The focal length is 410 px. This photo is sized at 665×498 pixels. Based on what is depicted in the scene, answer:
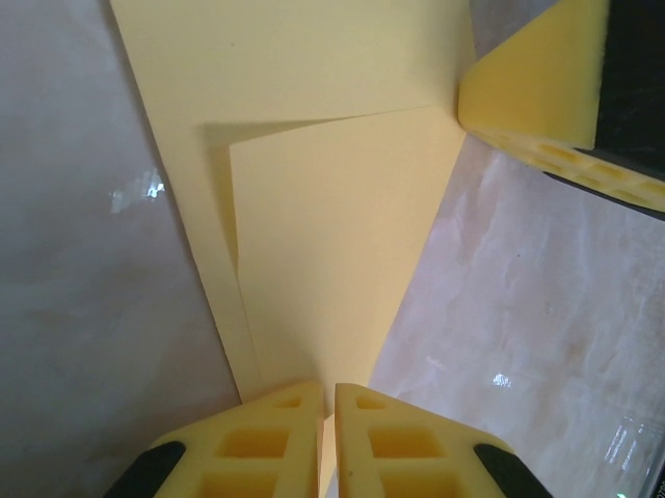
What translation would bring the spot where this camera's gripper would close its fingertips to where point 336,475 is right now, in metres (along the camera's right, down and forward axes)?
(0.002, 0.022, 0.009)

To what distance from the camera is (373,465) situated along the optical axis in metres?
0.06

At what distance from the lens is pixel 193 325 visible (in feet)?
0.25

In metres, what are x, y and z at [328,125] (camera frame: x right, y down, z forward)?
(0.001, -0.028, 0.090)

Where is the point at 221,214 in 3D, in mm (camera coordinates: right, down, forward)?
(-20, -7, 77)

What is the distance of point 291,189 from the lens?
8.6cm

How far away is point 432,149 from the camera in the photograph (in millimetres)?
111

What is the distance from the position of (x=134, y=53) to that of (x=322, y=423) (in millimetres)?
76

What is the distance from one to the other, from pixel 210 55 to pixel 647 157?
0.08m

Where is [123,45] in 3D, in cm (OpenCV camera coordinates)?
(-3.2, -3.3, 6.4)

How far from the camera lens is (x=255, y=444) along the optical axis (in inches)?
2.80

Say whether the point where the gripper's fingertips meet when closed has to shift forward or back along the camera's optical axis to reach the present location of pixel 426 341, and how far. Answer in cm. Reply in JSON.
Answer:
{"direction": "forward", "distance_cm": 2.5}

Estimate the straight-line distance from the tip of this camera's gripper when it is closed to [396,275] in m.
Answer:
0.04

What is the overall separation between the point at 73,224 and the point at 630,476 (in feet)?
1.11

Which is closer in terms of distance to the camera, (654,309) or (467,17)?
(467,17)

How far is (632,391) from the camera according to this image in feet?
0.80

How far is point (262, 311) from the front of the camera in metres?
0.09

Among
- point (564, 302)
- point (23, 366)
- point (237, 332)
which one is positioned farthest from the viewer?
point (564, 302)

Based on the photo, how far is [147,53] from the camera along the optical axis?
6.6 centimetres

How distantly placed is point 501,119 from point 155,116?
0.248 feet

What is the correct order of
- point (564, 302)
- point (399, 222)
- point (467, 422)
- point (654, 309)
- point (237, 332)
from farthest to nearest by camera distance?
point (654, 309) > point (564, 302) > point (467, 422) > point (399, 222) > point (237, 332)

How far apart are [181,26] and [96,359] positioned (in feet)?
0.19

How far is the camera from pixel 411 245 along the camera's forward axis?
0.362ft

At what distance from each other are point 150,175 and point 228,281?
2.4cm

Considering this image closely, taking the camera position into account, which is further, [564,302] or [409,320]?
[564,302]

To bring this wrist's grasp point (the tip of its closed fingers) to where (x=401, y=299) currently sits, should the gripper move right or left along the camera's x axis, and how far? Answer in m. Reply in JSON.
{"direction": "right", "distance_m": 0.020}
